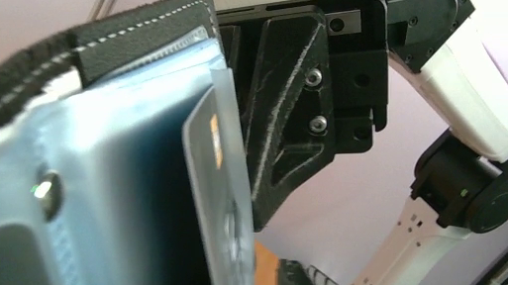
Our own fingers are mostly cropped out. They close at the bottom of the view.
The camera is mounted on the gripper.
Distance and direction, both horizontal and vertical, from the gripper's aim to the card holder near (87, 246)?
[A] 24 mm to the left and 33 mm down [B] 24 mm to the right and 33 mm up [C] 24 mm to the left and 33 mm up [D] 24 mm to the right and 33 mm down
[C] 24 mm to the left and 33 mm up

Distance and direction, both horizontal and vertical, from the gripper's aim to the sleeves near (127, 207)?
[A] 21 mm to the right and 35 mm up [B] 21 mm to the left and 35 mm down [C] 21 mm to the left and 35 mm up [D] 21 mm to the right and 35 mm down
[C] 21 mm to the left and 35 mm up

